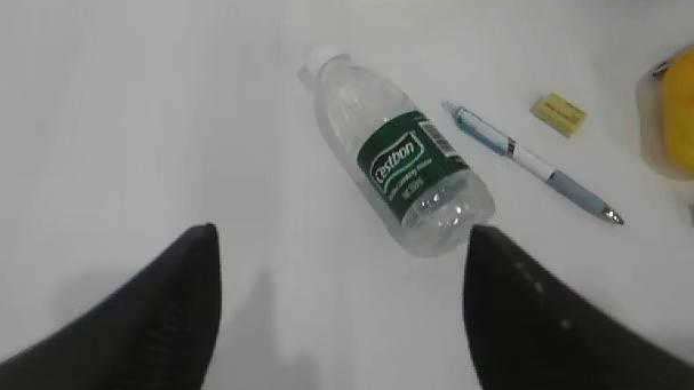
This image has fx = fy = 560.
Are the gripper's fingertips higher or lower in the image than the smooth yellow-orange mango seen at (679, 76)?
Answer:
In the image, the gripper's fingertips appear lower than the smooth yellow-orange mango seen at (679, 76).
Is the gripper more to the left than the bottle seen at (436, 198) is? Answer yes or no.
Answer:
yes
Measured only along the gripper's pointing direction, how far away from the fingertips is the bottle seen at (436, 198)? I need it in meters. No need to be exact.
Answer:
Estimated 0.20 meters.
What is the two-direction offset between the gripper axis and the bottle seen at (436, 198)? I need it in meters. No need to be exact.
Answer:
It's 0.06 meters right and 0.10 meters down.
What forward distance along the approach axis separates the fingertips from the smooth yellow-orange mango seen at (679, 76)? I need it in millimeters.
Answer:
Still 310 millimeters.
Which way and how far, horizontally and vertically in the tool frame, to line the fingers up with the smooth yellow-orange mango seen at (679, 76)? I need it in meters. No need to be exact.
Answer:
It's 0.26 meters right and 0.05 meters down.
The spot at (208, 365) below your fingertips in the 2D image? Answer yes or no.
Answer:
Yes.
